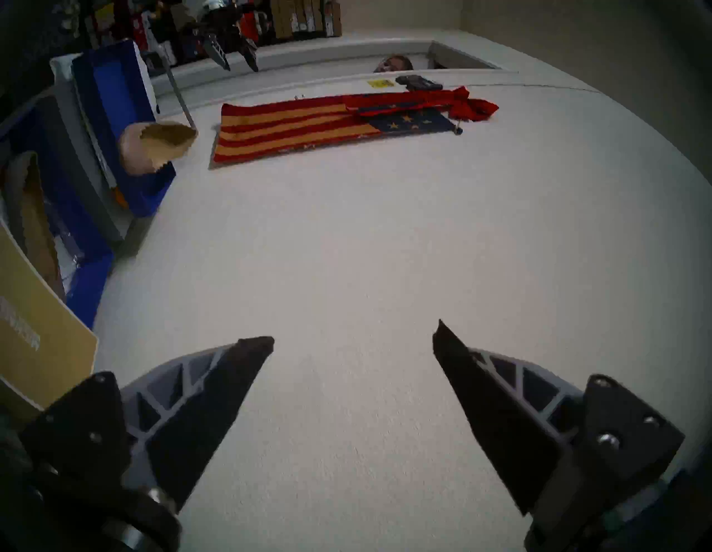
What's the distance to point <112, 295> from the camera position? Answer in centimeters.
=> 45.2 centimeters
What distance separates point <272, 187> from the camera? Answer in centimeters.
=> 63.4 centimeters
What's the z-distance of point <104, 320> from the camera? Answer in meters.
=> 0.418 meters
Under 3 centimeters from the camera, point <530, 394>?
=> no
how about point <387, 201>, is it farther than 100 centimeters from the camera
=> no
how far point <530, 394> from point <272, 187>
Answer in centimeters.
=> 65.7 centimeters
